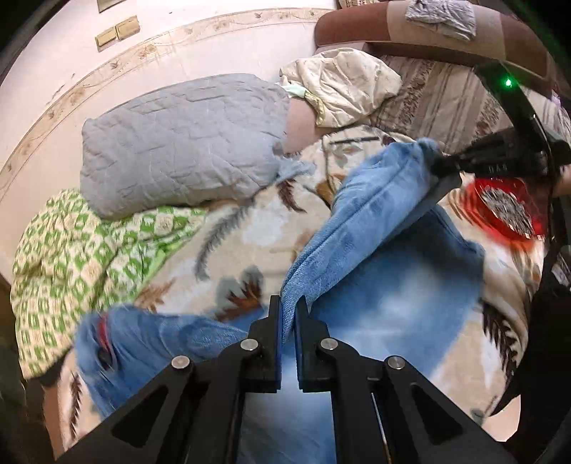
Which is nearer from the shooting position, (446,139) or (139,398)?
(139,398)

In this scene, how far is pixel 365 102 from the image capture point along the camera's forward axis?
57.9 cm

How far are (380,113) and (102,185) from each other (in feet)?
2.785

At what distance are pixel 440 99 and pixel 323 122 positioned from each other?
0.390 m

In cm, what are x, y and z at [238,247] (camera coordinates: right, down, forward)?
(-8.3, 0.4, 39.1)

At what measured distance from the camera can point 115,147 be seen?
38.2 cm

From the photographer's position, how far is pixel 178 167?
400 mm

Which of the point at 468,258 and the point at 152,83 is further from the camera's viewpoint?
the point at 152,83

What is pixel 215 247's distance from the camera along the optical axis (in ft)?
1.334

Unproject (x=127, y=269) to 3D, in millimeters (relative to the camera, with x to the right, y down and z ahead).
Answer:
(-319, 49, 364)

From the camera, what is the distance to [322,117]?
2.001 feet

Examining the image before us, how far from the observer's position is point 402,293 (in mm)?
218

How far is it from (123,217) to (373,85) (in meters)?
0.825

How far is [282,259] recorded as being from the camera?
34.9 cm

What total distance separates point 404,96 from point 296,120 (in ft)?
1.220

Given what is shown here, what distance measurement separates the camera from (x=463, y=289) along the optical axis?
8.21 inches

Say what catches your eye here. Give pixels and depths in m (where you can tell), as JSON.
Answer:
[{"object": "green patterned cloth", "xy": [89, 246]}, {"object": "leaf-patterned blanket", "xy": [250, 228], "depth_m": 0.419}, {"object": "grey quilted pillow", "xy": [186, 143], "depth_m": 0.406}, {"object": "cream pillow", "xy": [343, 86], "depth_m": 0.575}]

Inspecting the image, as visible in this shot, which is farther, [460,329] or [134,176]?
[134,176]
